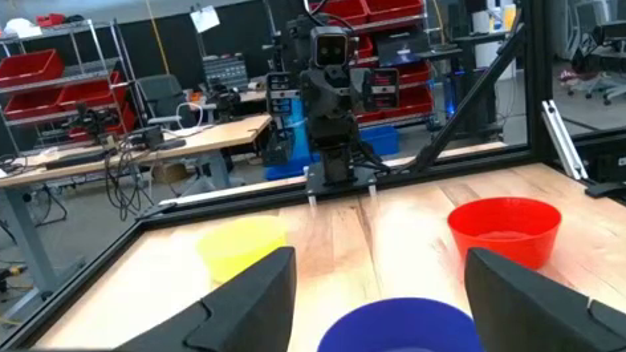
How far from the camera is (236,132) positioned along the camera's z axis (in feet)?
7.63

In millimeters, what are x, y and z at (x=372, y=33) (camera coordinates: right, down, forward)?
(615, -1458, 4448)

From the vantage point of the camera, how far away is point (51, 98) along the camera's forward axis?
4655 millimetres

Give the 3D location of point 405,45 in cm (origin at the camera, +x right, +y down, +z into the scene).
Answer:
(94.1, -131.6, 435.1)

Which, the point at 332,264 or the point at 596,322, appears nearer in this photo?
the point at 596,322

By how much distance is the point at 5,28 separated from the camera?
4770 millimetres

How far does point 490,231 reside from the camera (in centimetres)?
50.3

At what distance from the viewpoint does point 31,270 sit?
2736 millimetres

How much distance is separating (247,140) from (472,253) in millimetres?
2095

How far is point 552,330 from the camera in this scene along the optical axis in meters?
0.07

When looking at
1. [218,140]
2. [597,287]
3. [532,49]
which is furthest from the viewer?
[218,140]

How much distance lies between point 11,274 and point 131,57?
274.0 centimetres

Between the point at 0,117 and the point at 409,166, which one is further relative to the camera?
the point at 0,117

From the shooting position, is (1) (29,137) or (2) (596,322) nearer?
(2) (596,322)

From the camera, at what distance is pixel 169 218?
2.632 feet

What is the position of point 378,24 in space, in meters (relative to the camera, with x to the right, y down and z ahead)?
(0.668, -1.519, 4.345)

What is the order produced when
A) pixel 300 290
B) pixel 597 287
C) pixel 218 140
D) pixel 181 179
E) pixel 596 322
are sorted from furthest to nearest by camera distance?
1. pixel 181 179
2. pixel 218 140
3. pixel 300 290
4. pixel 597 287
5. pixel 596 322

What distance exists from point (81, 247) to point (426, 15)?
3.77m

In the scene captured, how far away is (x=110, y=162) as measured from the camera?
7.031 ft

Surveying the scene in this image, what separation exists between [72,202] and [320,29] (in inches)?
187.61

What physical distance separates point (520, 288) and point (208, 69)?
16.292ft

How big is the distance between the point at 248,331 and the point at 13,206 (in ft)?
10.31

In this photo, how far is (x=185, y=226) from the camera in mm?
777
